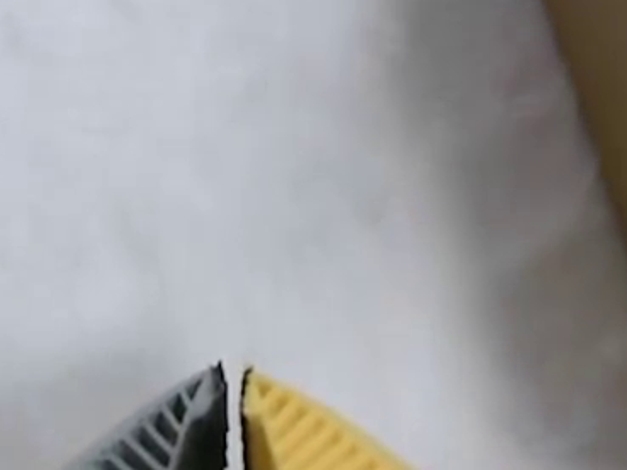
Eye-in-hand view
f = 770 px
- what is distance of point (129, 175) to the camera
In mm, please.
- 169 millimeters
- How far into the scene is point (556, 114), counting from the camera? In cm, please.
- 17.5 centimeters
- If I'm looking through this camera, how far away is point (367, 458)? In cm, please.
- 10.8 centimeters
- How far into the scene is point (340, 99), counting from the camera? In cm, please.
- 17.5 centimeters
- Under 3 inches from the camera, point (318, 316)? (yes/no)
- No
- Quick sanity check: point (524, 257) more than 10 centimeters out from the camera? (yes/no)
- Yes
